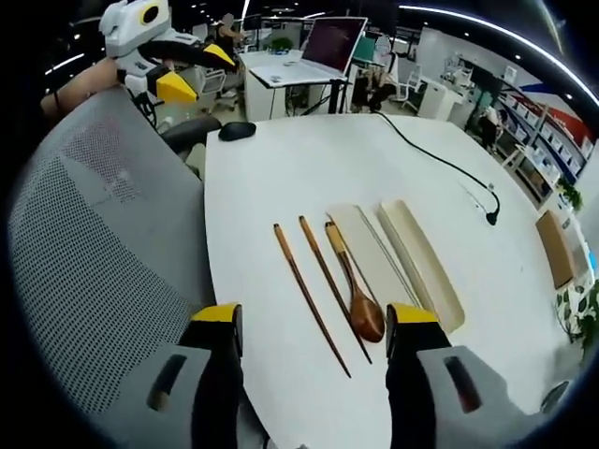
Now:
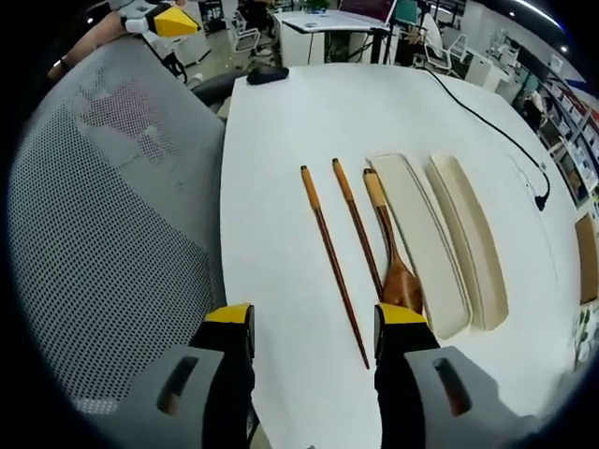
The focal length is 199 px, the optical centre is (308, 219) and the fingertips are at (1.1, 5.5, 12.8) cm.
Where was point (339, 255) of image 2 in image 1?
[312, 294]
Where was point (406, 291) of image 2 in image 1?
[369, 314]
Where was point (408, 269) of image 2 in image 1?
[368, 298]
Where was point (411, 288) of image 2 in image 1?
[372, 311]
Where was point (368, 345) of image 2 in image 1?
[347, 359]
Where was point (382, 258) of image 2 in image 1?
[346, 292]
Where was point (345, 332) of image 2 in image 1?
[325, 351]
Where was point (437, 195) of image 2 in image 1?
[388, 236]
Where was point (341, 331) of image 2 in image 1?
[321, 350]
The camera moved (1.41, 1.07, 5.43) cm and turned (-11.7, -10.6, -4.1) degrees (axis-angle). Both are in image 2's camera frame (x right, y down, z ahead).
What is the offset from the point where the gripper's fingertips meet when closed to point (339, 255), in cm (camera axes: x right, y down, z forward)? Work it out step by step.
Match in image 1: (312, 294)
Lens distortion: small
With the camera's turn undone = (312, 294) rotated by (11.7, 10.6, 4.1) degrees = (344, 253)
Shift in x = 344 − 339 = 5 px, too small to triangulate
Estimated depth ≈ 19.0 cm
Right of the camera = (x − centre x) × depth / focal length = (339 − 308) × 19.0 / 199 = 3.0 cm
Down from the camera = (y − centre y) × depth / focal length = (255 − 219) × 19.0 / 199 = 3.4 cm
From the fingertips = (right, down, depth) − fingertips = (3.0, 3.4, 19.0) − (1.1, 5.5, 12.8) = (1.9, -2.1, 6.2) cm
Between the fingers? no
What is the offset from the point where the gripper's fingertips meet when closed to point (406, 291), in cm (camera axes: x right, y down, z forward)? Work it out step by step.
Match in image 1: (369, 314)
Lens distortion: too large to triangulate
Estimated depth ≈ 16.0 cm
Right of the camera ≈ 9.1 cm
Down from the camera ≈ 6.7 cm
From the fingertips = (right, down, depth) − fingertips = (9.1, 6.7, 16.0) − (1.1, 5.5, 12.8) = (8.0, 1.2, 3.2) cm
Between the fingers? no
